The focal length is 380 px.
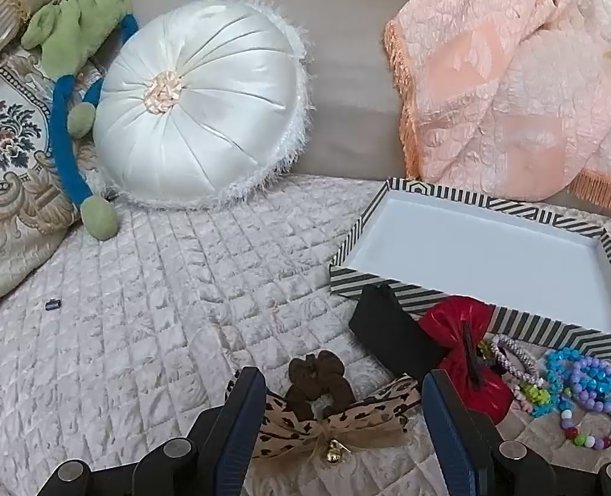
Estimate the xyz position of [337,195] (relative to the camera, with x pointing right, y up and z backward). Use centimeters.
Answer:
(4.9, 8.1, -57.8)

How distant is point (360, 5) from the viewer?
547mm

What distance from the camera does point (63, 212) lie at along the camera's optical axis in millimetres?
517

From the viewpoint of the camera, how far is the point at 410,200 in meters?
0.529

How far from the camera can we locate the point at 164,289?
41.1 cm

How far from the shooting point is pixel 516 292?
0.360 meters

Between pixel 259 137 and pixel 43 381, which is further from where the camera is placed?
pixel 259 137

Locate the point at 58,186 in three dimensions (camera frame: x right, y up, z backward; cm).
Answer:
(-40.8, 11.1, -51.9)

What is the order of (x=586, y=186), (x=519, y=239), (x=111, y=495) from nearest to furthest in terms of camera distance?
(x=111, y=495)
(x=519, y=239)
(x=586, y=186)

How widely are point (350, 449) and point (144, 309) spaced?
267 millimetres

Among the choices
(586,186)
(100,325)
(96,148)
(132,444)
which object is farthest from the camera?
(96,148)

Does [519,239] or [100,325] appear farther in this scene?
[519,239]

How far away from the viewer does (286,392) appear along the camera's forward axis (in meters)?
0.287

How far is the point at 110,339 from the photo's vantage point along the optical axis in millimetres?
350

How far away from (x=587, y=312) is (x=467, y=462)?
1.232 feet

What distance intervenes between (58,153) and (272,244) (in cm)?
41.0

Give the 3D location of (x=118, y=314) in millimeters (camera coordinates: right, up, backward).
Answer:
(-211, -69, -381)

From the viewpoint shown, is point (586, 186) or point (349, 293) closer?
point (349, 293)

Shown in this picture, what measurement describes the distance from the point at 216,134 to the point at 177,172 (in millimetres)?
79

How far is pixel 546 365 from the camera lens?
0.280m

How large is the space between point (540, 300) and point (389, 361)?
0.662 ft

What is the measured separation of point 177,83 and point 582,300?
627mm

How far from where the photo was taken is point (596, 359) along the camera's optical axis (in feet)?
0.854
